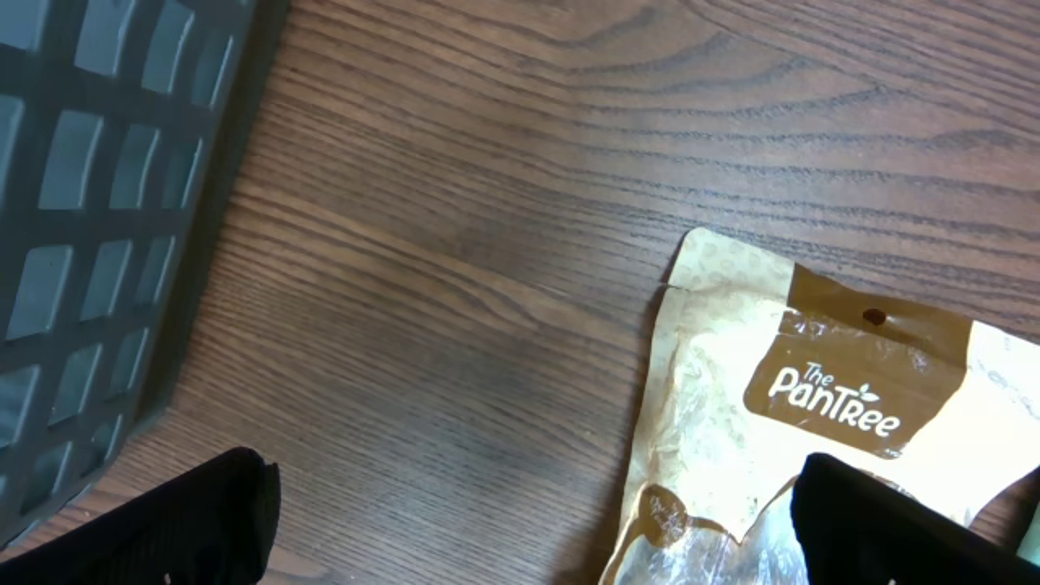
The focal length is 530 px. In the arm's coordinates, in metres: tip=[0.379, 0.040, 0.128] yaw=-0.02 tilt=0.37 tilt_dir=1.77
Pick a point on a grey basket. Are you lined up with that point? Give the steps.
Grey basket: pixel (98, 212)
Going straight down, the gripper lands at: (546, 340)
Gap right in the picture ≈ -0.128 m
Gap up in the picture ≈ 0.050 m
Picture right, in the arm's axes = (cos(yaw), sin(yaw)) = (cos(-0.02), sin(-0.02)) = (1.000, -0.020)
Picture up, in the arm's axes = (-sin(yaw), cos(yaw)) = (0.020, 1.000)
Move = gap right × picture right + gap up × picture up = -0.128 × (1.000, -0.020) + 0.050 × (0.020, 1.000) = (-0.127, 0.053) m
Goal = tip + move = (0.379, 0.040) + (-0.127, 0.053) = (0.252, 0.093) m
Distance to move = √((-0.127)² + 0.053²) = 0.138 m
Lined up (within 0.02 m)? 0.138 ≥ 0.02, so no
